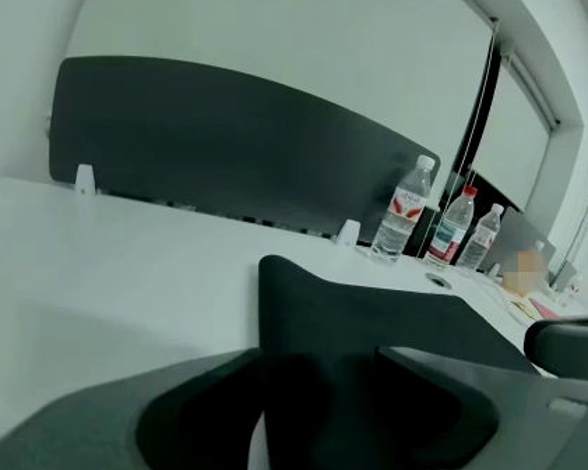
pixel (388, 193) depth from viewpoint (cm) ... 40.8
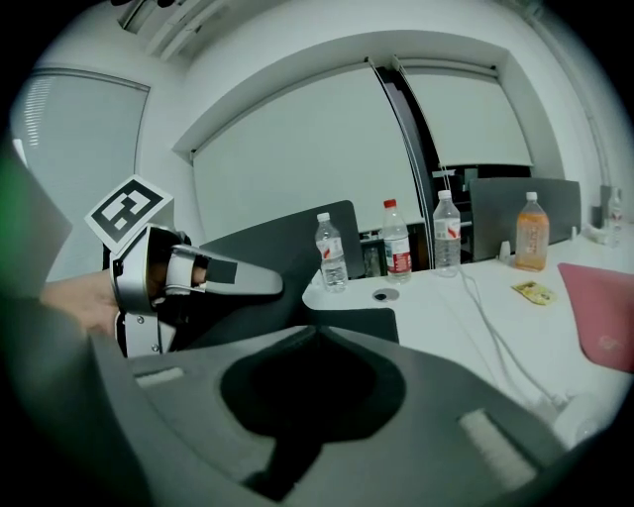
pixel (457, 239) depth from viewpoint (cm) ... 29.8
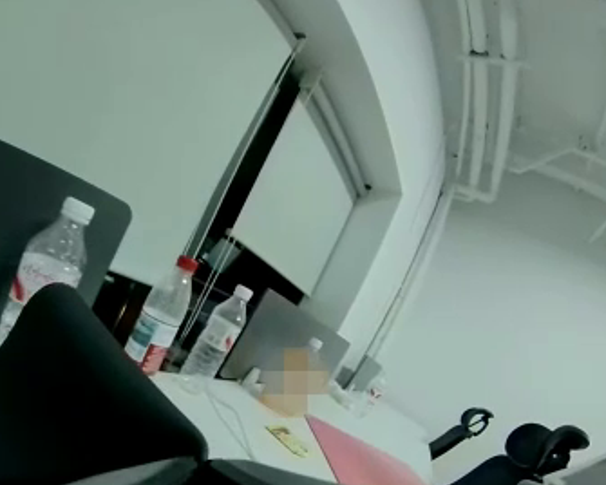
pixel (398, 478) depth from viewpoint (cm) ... 59.3
